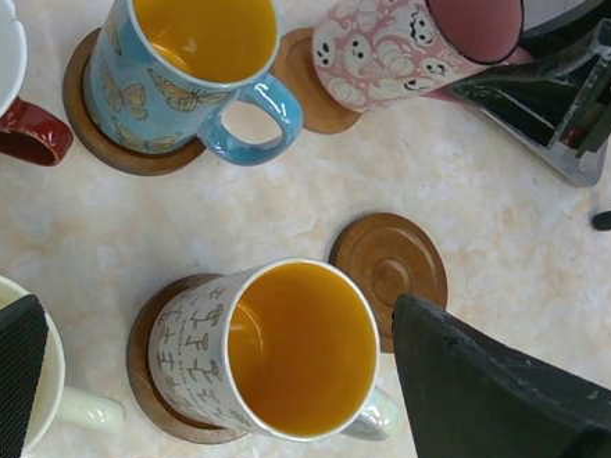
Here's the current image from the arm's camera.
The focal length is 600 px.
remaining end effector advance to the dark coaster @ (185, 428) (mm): 68
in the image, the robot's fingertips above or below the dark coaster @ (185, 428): above
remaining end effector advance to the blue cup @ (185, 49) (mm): 245
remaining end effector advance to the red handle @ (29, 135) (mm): 151
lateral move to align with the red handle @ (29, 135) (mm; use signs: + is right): -95
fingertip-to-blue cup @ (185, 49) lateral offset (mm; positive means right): -21
